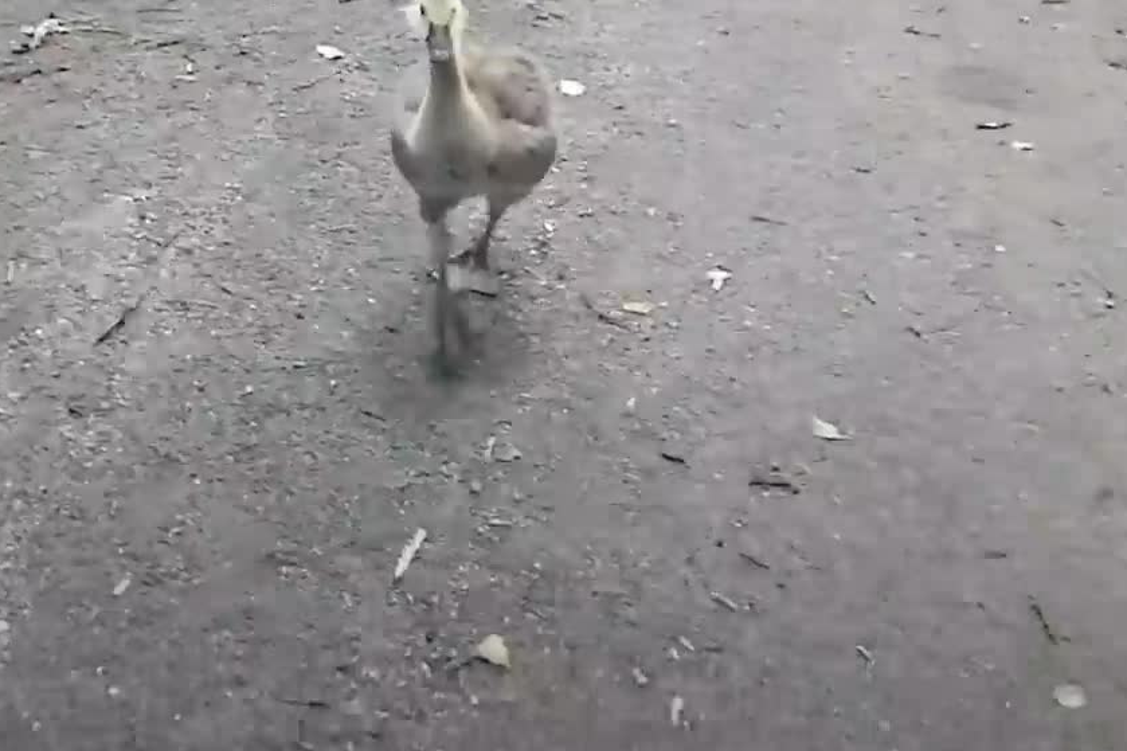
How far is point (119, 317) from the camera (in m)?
3.00
